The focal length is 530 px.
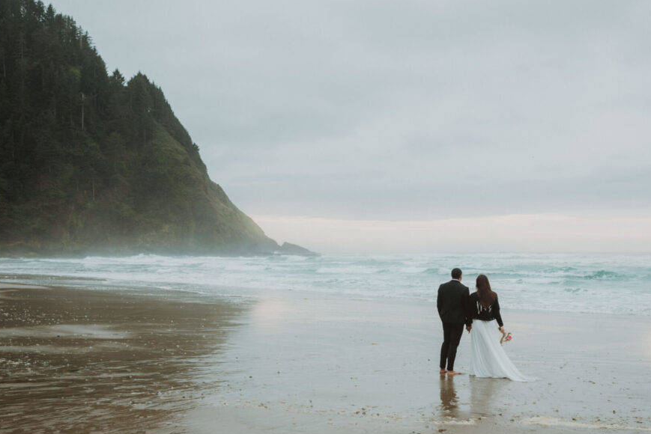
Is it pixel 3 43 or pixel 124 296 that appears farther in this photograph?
pixel 3 43

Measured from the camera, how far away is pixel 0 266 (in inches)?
1743

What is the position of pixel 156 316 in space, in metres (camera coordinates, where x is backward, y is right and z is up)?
(-14.24, -4.57, -2.71)

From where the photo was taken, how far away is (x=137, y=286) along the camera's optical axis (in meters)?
25.0

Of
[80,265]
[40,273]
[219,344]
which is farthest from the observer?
[80,265]

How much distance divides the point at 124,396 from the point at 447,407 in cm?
384

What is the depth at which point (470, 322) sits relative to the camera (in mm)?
8404

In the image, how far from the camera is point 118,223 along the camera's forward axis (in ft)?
237

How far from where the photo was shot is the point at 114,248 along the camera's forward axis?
69.1m

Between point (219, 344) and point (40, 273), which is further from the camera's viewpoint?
point (40, 273)

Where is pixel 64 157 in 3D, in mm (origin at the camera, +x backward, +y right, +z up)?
(-73501, -35995, 8168)

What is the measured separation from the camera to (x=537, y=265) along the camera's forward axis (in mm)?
47353

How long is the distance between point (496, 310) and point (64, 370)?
657 centimetres

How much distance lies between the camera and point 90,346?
968 cm

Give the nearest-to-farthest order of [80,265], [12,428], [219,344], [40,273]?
[12,428] < [219,344] < [40,273] < [80,265]

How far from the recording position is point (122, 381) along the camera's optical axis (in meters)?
7.04

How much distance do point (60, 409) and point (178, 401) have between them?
1231mm

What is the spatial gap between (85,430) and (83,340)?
5.89 m

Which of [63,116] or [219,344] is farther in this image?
[63,116]

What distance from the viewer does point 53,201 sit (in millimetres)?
69961

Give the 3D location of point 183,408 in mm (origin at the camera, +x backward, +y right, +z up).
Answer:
(-5810, -1575, -2131)

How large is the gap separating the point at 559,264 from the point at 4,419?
4775cm

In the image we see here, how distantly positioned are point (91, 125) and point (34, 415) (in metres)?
82.1
